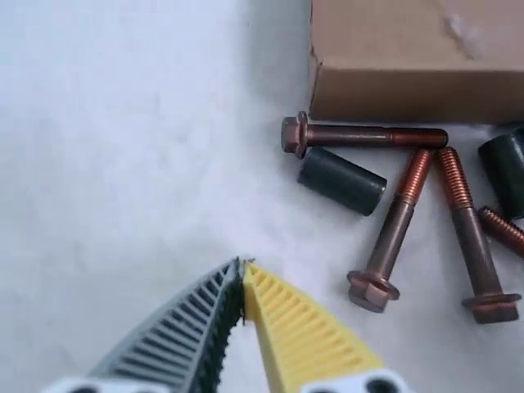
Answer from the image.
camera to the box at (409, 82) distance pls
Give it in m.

roughly 0.148 metres

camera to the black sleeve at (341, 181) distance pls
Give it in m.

roughly 0.153 metres

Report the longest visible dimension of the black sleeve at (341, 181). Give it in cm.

roughly 3.5 centimetres

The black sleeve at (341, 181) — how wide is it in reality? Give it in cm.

roughly 1.7 centimetres

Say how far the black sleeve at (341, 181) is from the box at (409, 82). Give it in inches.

roughly 1.9 inches

